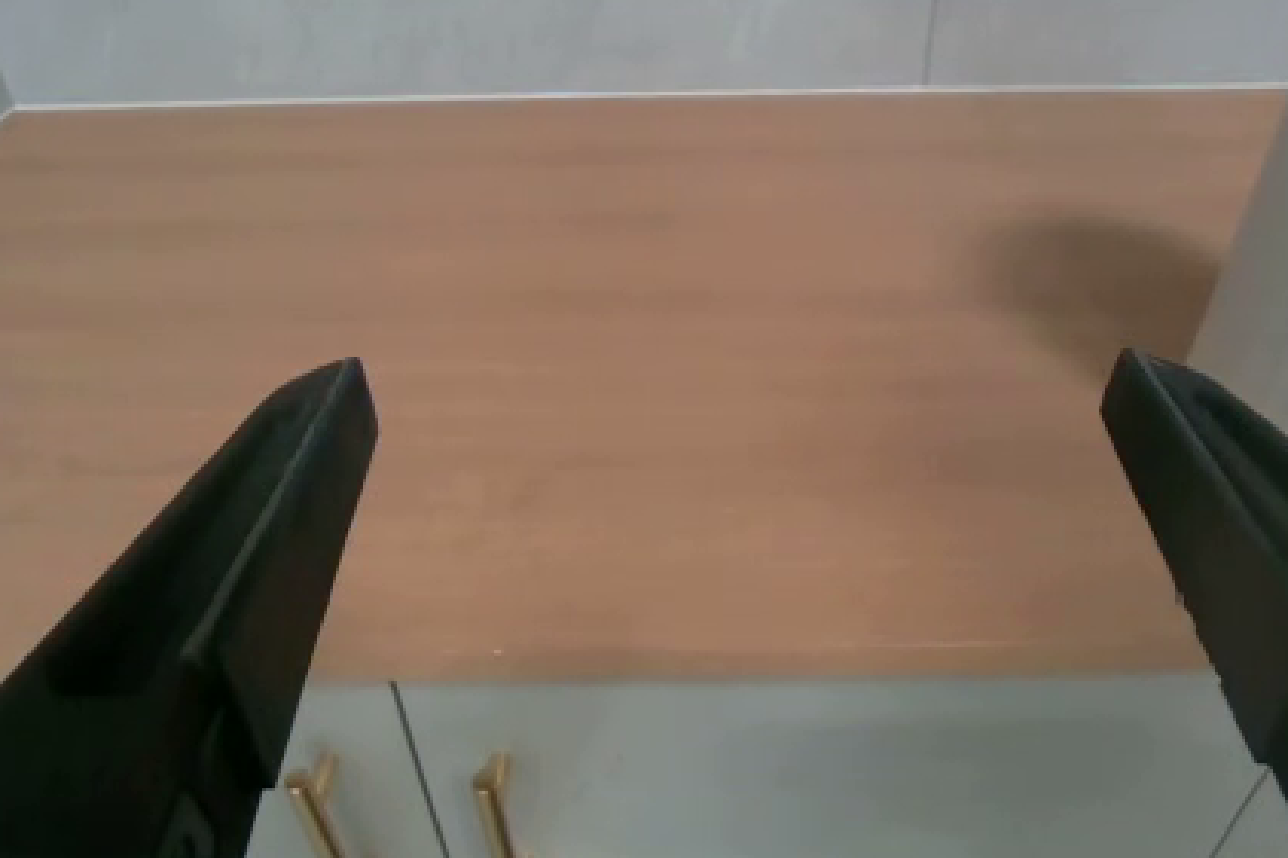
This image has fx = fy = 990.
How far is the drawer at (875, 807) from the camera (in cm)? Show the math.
Real size ≈ 39.4 cm
Edges: (439, 813), (1242, 803)
Size in the image = sqrt((1242 - 439)^2 + (813 - 803)^2) = 803 px
Depth = focal length * real size / size in the image = 990 * 39.4 / 803 = 48.6 cm
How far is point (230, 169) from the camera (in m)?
0.73
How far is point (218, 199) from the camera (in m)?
0.69
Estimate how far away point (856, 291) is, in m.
0.58
